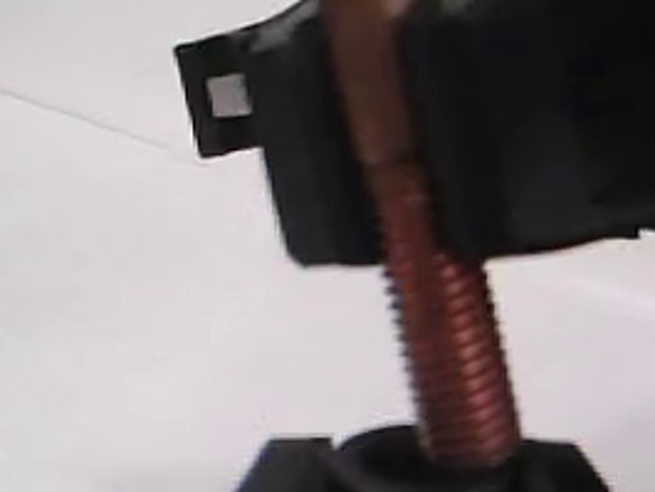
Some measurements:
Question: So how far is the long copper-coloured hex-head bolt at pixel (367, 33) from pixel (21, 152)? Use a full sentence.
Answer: The direct distance between the long copper-coloured hex-head bolt at pixel (367, 33) and pixel (21, 152) works out to 70.6 cm.

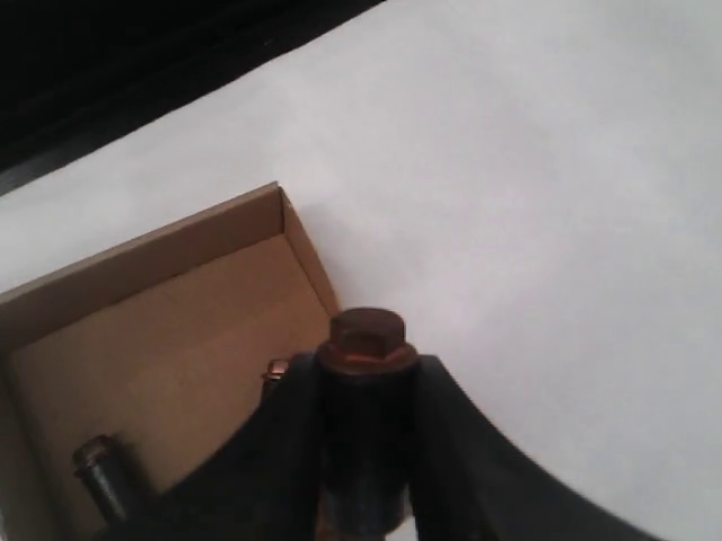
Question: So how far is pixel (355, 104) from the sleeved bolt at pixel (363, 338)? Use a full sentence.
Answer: The direct distance between pixel (355, 104) and the sleeved bolt at pixel (363, 338) works out to 28.4 cm.

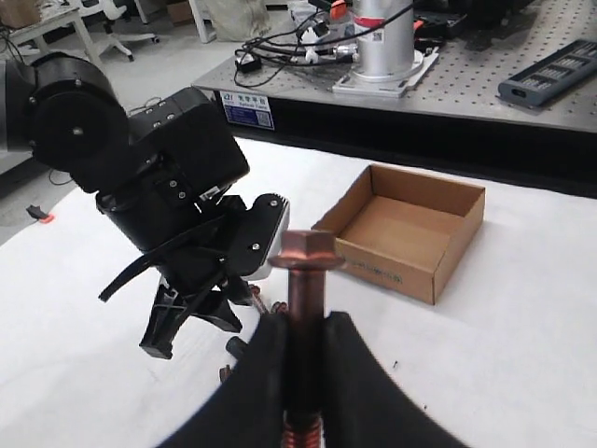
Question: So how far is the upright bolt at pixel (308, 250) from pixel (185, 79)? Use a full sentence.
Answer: The direct distance between the upright bolt at pixel (308, 250) and pixel (185, 79) works out to 317.0 cm.

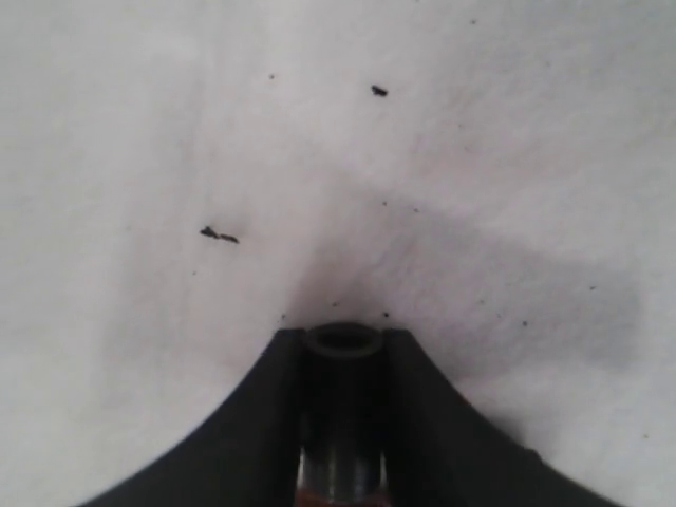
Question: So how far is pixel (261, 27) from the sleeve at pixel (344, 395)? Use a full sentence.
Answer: The direct distance between pixel (261, 27) and the sleeve at pixel (344, 395) works out to 7.5 cm.

